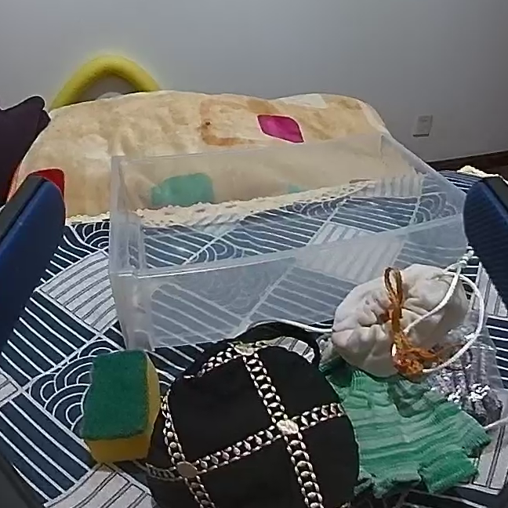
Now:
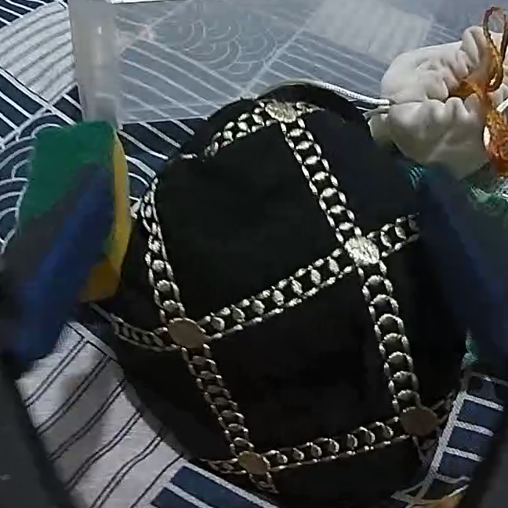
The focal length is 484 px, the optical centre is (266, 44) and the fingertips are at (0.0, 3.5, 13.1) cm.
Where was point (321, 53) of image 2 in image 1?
[306, 284]
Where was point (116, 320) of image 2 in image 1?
[149, 467]
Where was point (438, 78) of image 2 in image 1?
[368, 310]
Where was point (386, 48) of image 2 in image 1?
[362, 271]
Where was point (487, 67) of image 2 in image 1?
[395, 302]
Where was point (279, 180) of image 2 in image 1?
[240, 388]
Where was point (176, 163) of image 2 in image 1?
[181, 380]
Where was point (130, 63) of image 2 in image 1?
[159, 303]
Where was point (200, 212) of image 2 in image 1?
[194, 407]
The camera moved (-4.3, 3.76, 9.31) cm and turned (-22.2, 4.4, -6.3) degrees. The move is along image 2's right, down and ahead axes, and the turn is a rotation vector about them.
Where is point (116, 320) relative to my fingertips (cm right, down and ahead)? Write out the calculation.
Match in image 1: (149, 467)
Lens distortion: too large to triangulate
Depth ≈ 11.3 cm
Right of the camera ≈ -4.1 cm
Down from the camera ≈ 7.6 cm
Offset = (right, down, depth) − fingertips = (-4.1, 7.6, 11.3) − (0.0, 3.5, 13.1) = (-4.1, 4.1, -1.8) cm
Between the fingers? no
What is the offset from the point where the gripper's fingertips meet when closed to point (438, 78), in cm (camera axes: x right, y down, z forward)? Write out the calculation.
Match in image 1: (368, 310)
Lens distortion: large, but it mostly cancels out here
Without the rotation = (368, 310) rotated by (22.2, -4.4, 6.3) degrees = (303, 105)
Parallax in x = 303 − 438 = -135 px
Pixels from centre = 303 − 266 = 37 px
Depth = (focal length × move right − pixels from centre × move ahead) ÷ parallax = (484 × (-4.3) − 37 × 9.31) ÷ (-135) = (-2081.2 − 344.47) ÷ (-135) = -2425.67 ÷ (-135) = 18.0 cm
Right of the camera ≈ 6.7 cm
Down from the camera ≈ 1.3 cm
Offset = (right, down, depth) − fingertips = (6.7, 1.3, 18.0) − (0.0, 3.5, 13.1) = (6.7, -2.2, 4.9) cm
Between the fingers? no
